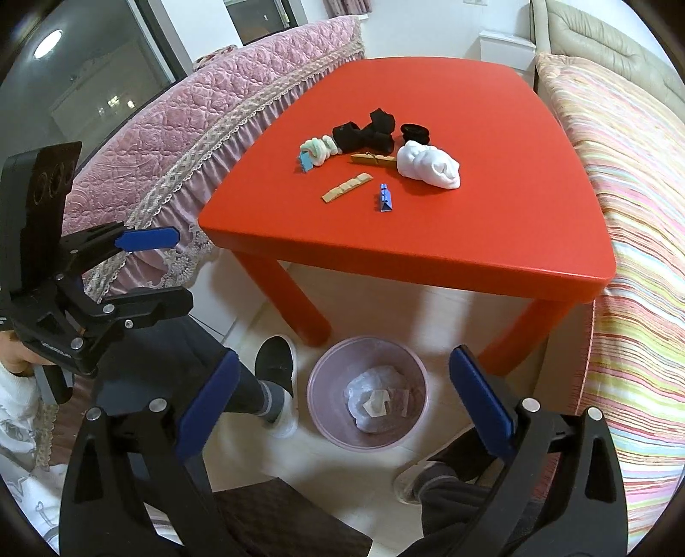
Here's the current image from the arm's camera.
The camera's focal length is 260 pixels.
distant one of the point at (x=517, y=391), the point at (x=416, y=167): point at (x=517, y=391)
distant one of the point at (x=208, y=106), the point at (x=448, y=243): point at (x=208, y=106)
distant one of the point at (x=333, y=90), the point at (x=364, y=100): point at (x=333, y=90)
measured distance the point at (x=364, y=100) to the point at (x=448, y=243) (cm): 36.0
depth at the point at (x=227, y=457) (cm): 58.0
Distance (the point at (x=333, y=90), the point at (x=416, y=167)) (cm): 39.8
